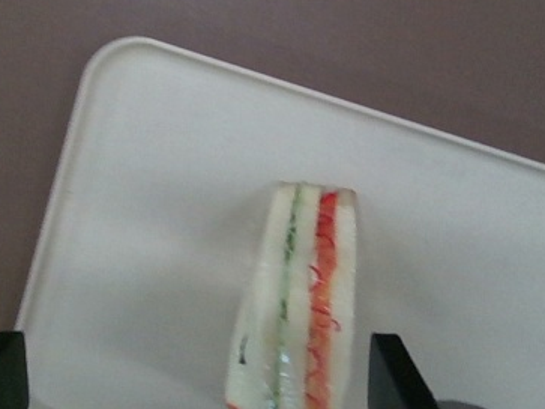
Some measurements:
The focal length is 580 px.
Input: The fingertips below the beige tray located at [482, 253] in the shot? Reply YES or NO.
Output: YES
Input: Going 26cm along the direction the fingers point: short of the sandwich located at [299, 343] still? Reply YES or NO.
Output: NO
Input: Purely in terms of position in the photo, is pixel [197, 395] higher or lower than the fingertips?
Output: lower
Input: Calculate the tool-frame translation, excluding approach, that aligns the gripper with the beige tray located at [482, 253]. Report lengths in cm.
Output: 15.8cm to the right, 4.0cm down
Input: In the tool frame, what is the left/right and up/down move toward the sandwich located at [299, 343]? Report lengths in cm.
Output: 4.1cm to the right, 6.7cm down
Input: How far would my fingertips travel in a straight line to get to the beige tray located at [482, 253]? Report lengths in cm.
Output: 24.8cm
